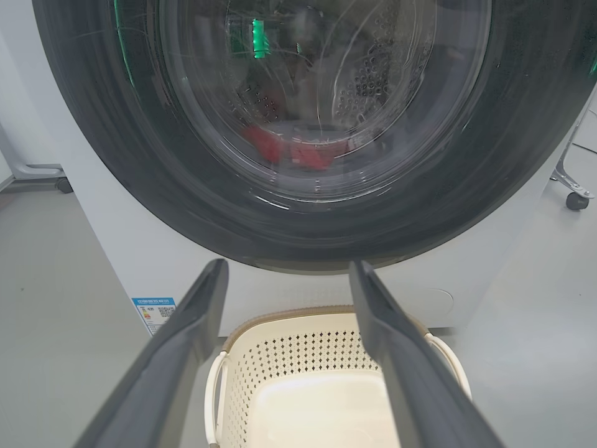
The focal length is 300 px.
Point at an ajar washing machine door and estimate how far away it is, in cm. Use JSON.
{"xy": [102, 143], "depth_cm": 27.4}
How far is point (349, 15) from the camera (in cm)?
29.7
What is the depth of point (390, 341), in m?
0.07
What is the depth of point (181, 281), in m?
0.43
